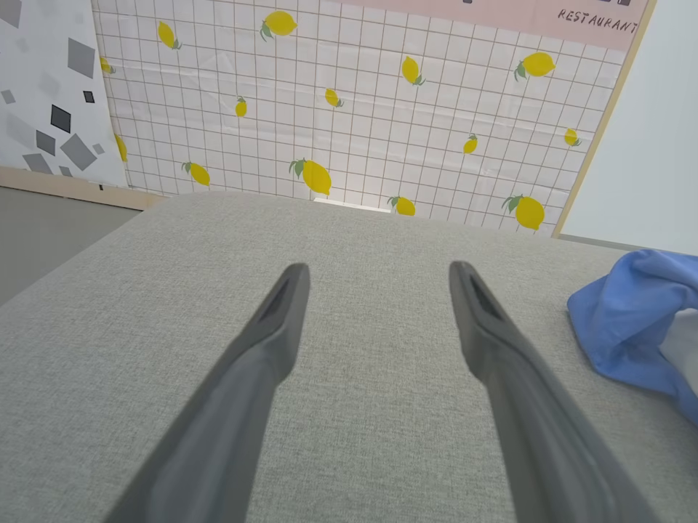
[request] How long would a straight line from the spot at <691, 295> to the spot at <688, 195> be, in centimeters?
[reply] ~120.1 cm
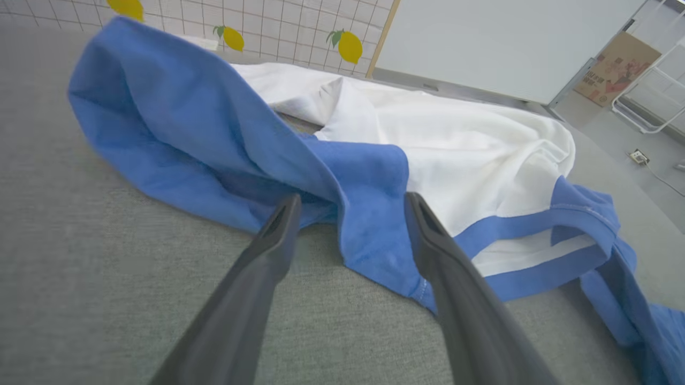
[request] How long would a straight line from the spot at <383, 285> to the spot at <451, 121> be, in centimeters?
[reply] ~17.9 cm
